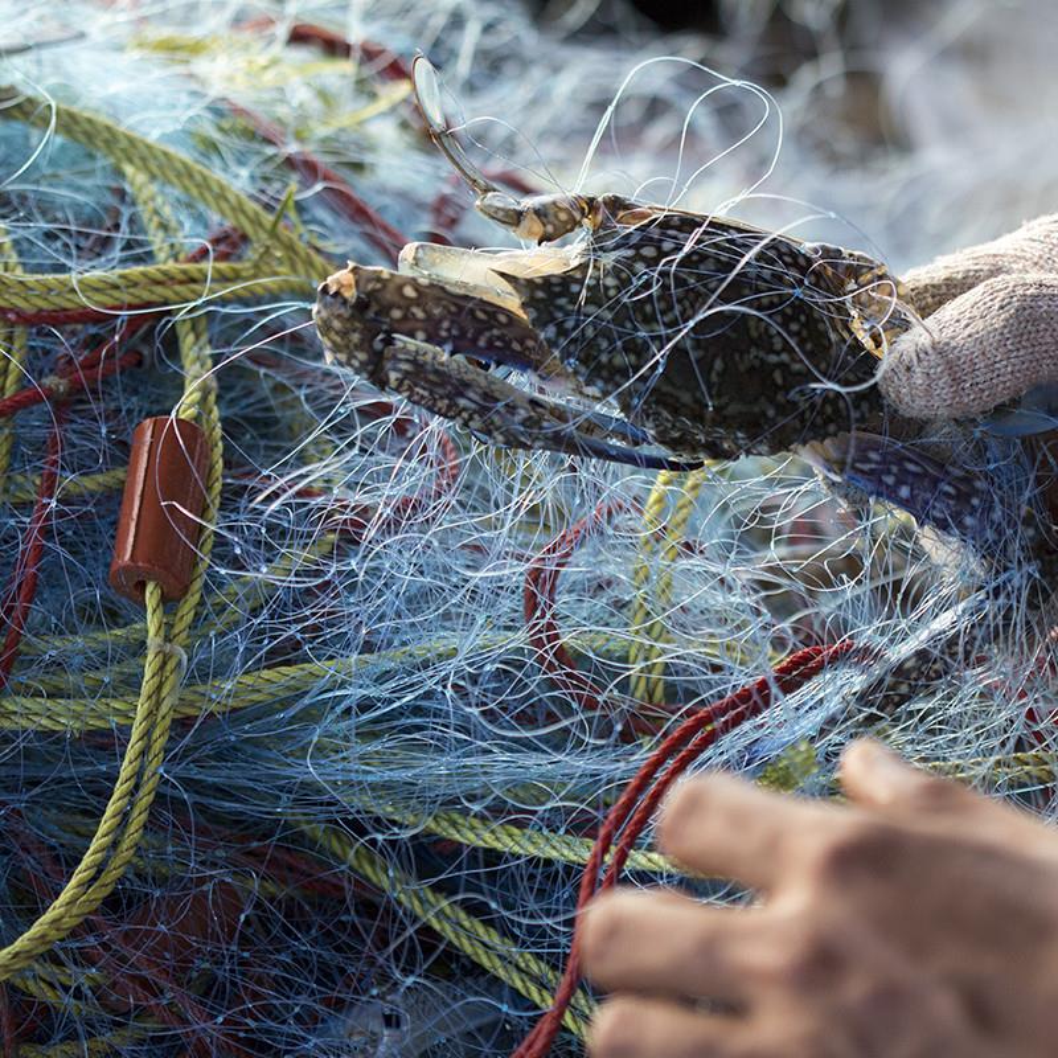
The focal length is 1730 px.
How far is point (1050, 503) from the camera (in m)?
0.441
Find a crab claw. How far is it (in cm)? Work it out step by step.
Location: (454, 384)
Edge pixels: (319, 288), (689, 468)
Size in the image = sqrt((689 - 319)**2 + (468 - 288)**2) = 411 px
Actual size ~ 9.5 cm
Depth = focal length * actual size / size in the image = 1730 * 9.5 / 411 = 40.0 cm
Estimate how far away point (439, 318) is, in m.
0.398
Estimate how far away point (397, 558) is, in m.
0.460
